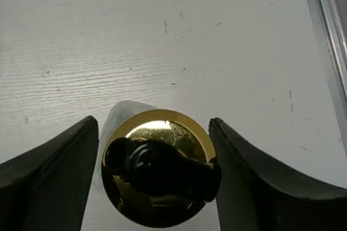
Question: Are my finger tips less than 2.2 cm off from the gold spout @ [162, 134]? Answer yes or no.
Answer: No.

